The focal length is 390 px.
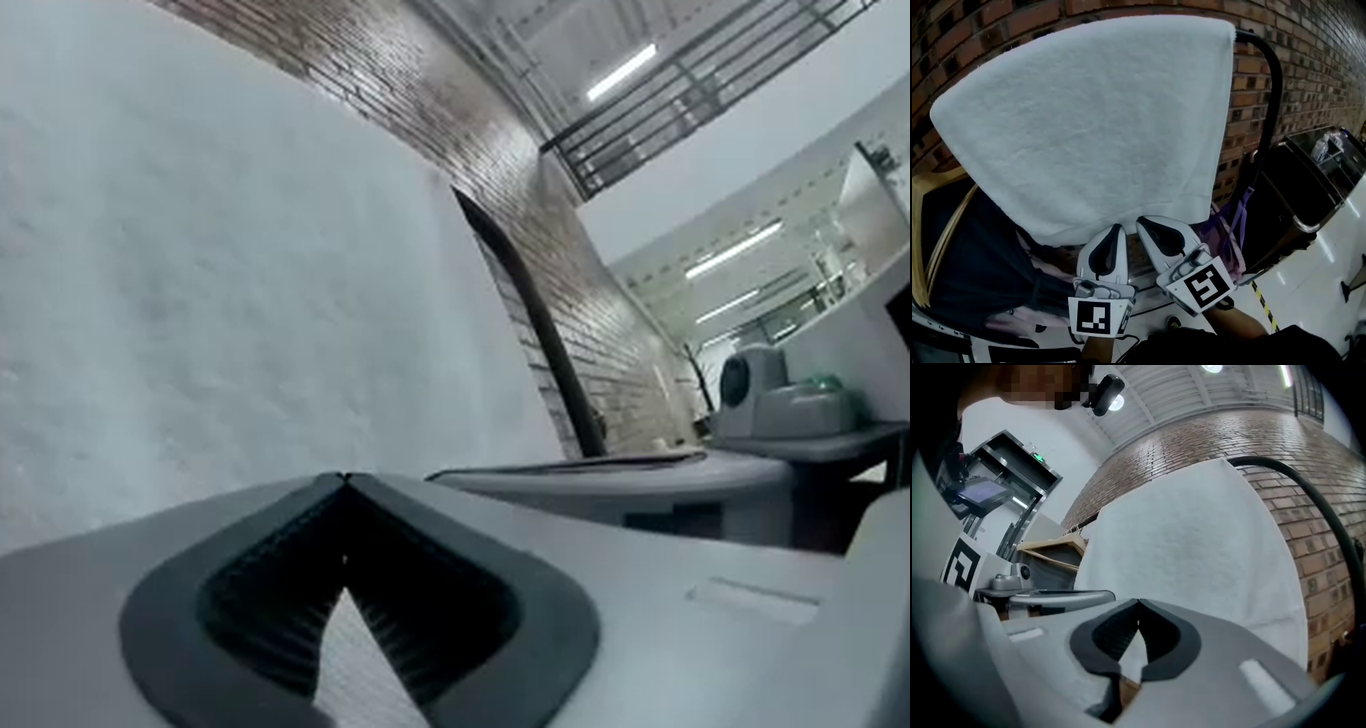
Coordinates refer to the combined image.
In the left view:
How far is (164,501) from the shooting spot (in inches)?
4.83

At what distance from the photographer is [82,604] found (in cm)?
4.3

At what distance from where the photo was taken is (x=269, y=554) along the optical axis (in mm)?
76

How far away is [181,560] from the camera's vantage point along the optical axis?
0.061m

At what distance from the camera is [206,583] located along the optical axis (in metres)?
0.058

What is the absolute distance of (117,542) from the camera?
60 millimetres

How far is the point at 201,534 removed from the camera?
2.78 inches

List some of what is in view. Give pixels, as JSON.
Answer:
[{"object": "cloth", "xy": [84, 308]}]
